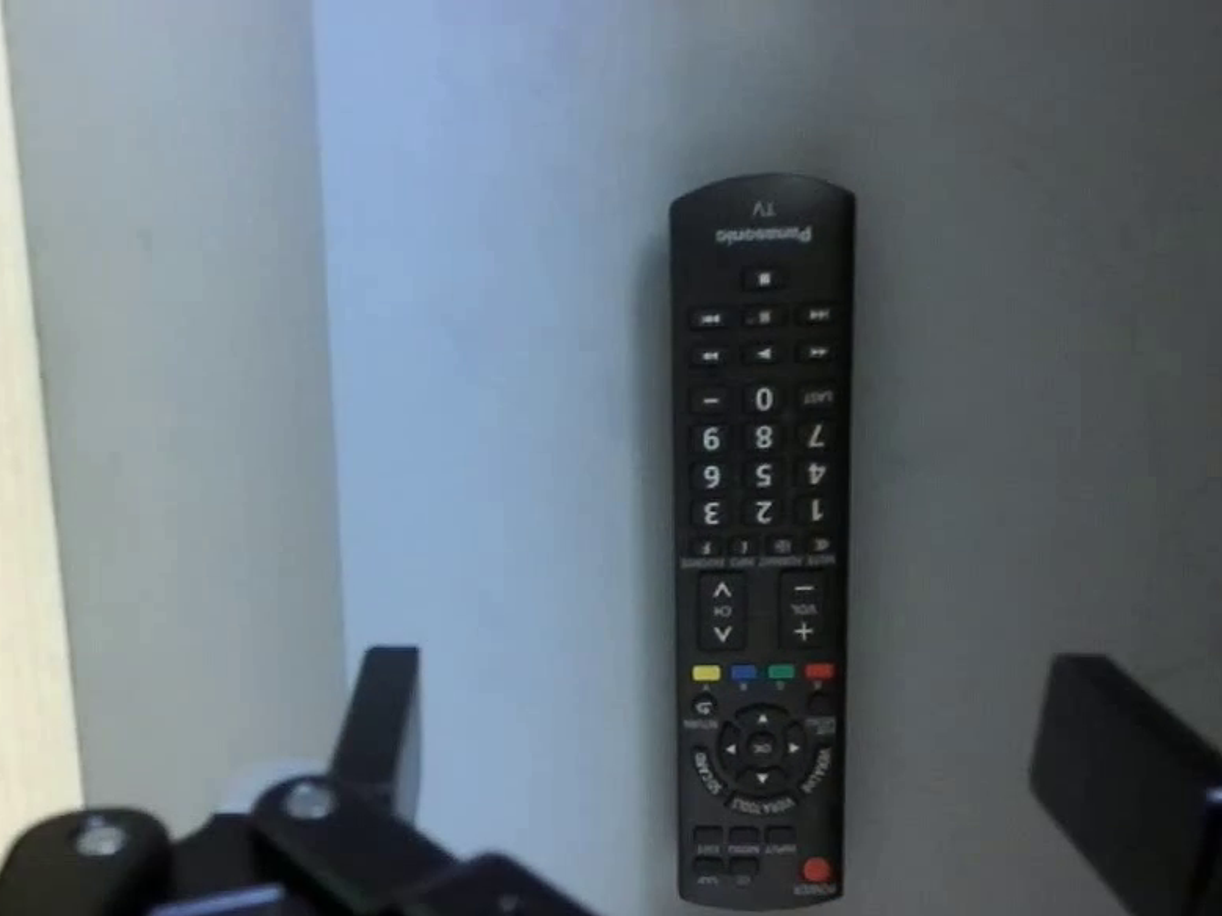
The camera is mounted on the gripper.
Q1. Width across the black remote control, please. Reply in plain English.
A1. Probably around 4.8 cm.

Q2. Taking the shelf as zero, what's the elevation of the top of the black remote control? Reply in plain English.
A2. Its top is 1.8 cm up.

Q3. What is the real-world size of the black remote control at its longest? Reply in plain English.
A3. I'd put the black remote control at 21.7 cm.

